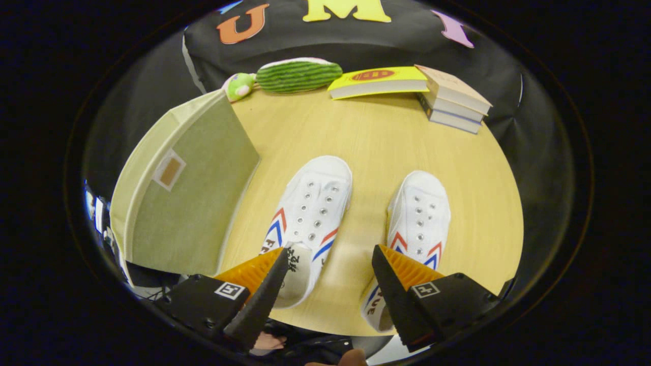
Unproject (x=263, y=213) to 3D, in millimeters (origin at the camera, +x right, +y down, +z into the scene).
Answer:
(-109, 44, 252)

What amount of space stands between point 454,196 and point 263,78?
0.619 metres

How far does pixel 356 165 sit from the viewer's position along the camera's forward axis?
0.916ft

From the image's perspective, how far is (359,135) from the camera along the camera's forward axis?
0.322 m

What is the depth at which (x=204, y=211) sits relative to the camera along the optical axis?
0.586 ft

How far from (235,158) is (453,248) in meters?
0.369

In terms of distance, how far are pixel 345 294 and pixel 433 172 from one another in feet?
0.855

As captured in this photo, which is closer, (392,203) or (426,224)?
(426,224)

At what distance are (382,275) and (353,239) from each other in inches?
4.06

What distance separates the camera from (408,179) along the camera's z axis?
0.205 m

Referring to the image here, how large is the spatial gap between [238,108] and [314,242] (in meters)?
0.611

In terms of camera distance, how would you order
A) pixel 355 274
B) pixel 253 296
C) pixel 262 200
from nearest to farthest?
pixel 253 296 < pixel 355 274 < pixel 262 200

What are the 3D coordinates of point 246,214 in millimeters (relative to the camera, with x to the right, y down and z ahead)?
(-143, 49, 254)

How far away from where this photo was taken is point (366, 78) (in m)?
0.351

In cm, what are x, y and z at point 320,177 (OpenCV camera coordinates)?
(-1.5, -2.0, 22.8)

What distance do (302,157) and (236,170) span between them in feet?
0.413

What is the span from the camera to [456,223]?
197 millimetres

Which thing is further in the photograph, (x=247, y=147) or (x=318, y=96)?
(x=318, y=96)

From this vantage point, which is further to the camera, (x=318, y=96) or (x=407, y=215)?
(x=318, y=96)

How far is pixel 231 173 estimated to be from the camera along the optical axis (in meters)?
0.228

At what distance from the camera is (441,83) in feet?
0.791

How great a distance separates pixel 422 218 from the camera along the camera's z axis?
0.168 metres

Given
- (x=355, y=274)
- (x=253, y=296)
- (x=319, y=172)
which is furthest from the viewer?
(x=319, y=172)
